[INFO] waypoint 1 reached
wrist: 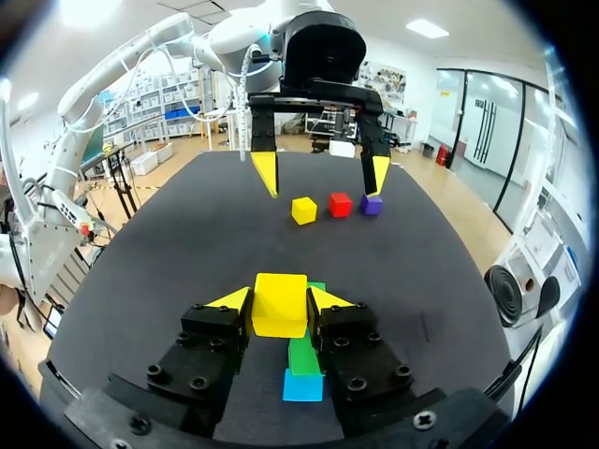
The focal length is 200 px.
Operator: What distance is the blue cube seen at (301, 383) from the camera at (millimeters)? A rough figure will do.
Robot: 112
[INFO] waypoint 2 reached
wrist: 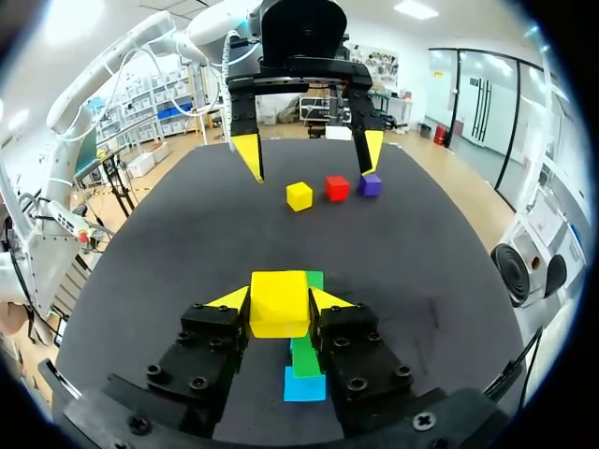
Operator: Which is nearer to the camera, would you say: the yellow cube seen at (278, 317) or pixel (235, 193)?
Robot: yellow cube seen at (278, 317)
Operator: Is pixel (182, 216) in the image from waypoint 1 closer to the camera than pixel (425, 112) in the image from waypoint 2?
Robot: Yes.
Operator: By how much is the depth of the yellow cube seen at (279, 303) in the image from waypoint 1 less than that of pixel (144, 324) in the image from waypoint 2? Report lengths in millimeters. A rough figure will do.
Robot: 54
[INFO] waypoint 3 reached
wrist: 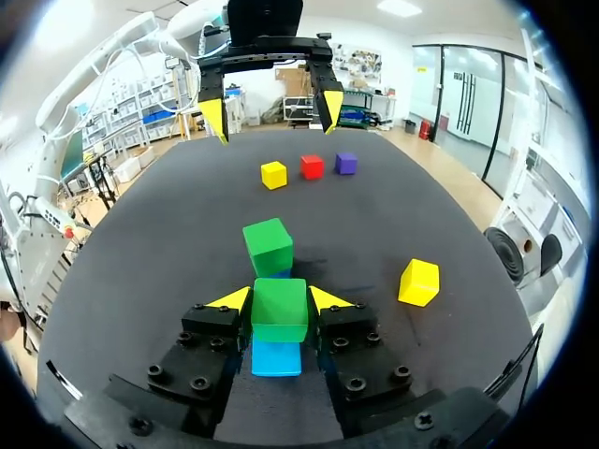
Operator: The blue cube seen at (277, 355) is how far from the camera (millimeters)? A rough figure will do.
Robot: 100
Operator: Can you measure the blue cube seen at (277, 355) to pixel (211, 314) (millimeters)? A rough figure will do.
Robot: 62
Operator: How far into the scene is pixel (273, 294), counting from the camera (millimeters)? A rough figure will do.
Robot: 103
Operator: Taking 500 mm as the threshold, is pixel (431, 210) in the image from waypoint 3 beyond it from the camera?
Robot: No.
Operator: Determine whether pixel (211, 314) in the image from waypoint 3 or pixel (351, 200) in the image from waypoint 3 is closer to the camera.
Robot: pixel (211, 314) in the image from waypoint 3
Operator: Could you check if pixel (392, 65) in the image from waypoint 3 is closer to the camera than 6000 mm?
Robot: Yes.
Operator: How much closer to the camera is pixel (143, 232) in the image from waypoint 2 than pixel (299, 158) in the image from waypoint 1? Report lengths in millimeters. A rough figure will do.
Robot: 280
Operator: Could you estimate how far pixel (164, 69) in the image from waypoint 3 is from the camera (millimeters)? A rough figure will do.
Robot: 2659
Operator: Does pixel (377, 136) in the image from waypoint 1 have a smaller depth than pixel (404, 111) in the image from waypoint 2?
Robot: Yes.
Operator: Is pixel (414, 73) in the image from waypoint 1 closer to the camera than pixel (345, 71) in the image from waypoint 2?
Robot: No.
